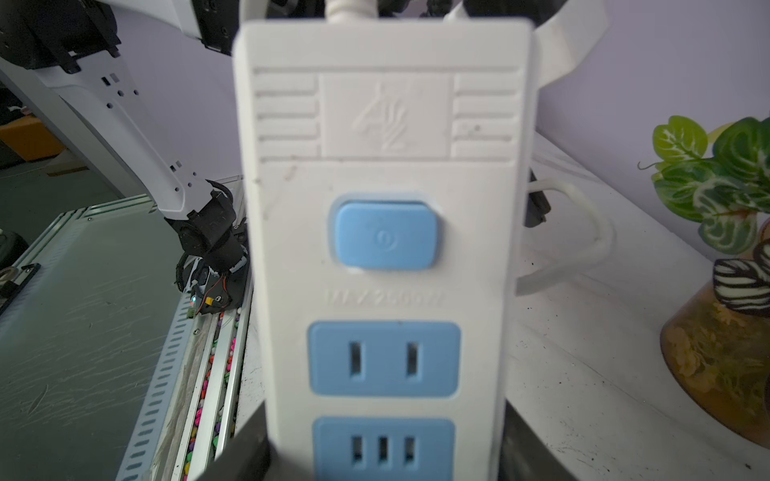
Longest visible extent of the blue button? Approximately 2.1 cm
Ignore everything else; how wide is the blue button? Approximately 1.3 cm
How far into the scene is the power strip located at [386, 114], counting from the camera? Approximately 5.1 cm
